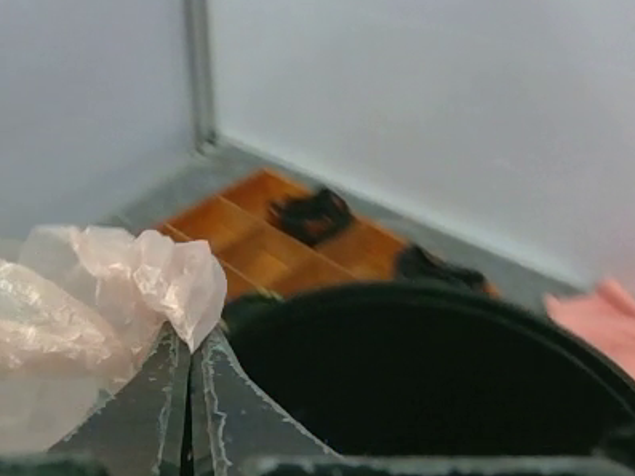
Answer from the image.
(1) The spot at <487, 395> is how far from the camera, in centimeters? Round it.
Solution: 43 cm
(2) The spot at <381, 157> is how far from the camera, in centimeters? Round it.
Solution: 95 cm
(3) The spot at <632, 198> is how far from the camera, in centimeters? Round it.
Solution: 78 cm
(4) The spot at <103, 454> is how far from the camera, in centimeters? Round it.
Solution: 7 cm
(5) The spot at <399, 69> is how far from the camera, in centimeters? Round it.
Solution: 87 cm
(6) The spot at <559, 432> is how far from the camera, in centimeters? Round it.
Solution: 40 cm
